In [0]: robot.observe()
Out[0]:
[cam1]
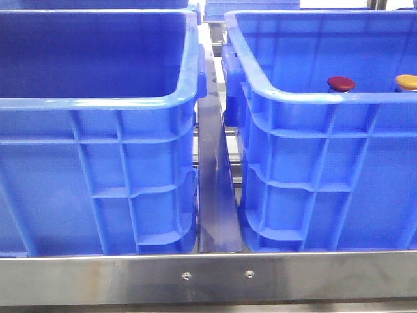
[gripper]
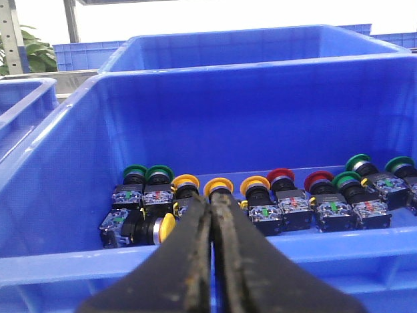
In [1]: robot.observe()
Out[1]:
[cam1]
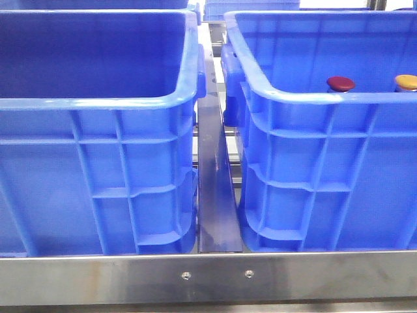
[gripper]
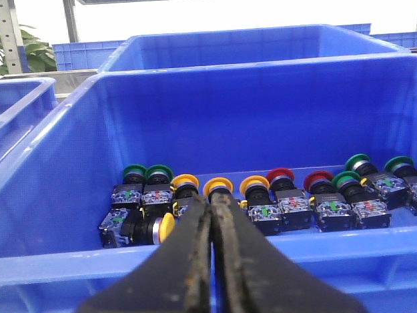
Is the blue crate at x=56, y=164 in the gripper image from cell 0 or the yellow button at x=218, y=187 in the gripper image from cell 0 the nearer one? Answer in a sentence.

Measured from the camera, the closer of the blue crate at x=56, y=164 in the gripper image from cell 0 and the yellow button at x=218, y=187 in the gripper image from cell 0 is the blue crate.

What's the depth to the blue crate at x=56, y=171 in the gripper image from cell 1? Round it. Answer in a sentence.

Relative to the camera, the blue crate at x=56, y=171 in the gripper image from cell 1 sits at a depth of 11 inches.

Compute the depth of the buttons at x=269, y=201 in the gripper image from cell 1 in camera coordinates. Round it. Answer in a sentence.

The distance from the camera to the buttons at x=269, y=201 in the gripper image from cell 1 is 15 inches.

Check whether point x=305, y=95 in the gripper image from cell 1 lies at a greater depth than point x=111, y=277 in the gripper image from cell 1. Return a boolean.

true

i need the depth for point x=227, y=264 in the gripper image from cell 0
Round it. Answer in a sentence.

The depth of point x=227, y=264 in the gripper image from cell 0 is 3 inches.

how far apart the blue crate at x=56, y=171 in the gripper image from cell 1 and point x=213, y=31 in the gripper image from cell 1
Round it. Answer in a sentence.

As the crow flies, the blue crate at x=56, y=171 in the gripper image from cell 1 to point x=213, y=31 in the gripper image from cell 1 is 19 inches.

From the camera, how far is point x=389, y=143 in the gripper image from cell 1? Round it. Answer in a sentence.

In camera coordinates, point x=389, y=143 in the gripper image from cell 1 has a depth of 19 inches.

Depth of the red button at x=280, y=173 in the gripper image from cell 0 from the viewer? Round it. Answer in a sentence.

The camera is separated from the red button at x=280, y=173 in the gripper image from cell 0 by 17 inches.

